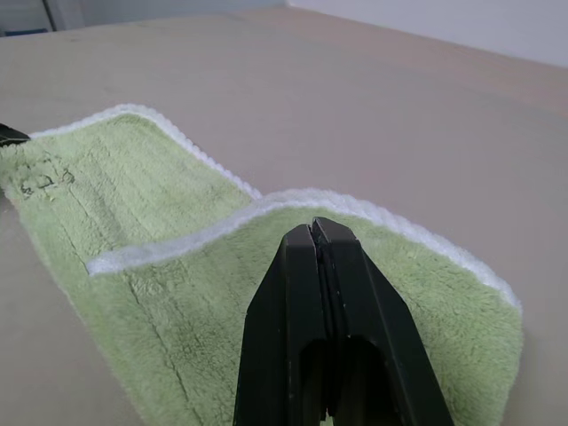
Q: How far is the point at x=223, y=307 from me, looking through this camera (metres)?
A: Approx. 0.109 metres
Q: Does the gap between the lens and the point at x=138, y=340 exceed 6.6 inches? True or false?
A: False
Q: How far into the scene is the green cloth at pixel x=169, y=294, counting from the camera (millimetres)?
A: Approx. 115 millimetres
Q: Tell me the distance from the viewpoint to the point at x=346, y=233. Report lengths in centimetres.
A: Approx. 8.1 centimetres
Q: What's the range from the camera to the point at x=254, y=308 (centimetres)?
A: Approx. 6.5 centimetres
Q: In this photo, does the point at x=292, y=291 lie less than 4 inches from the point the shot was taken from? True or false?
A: True
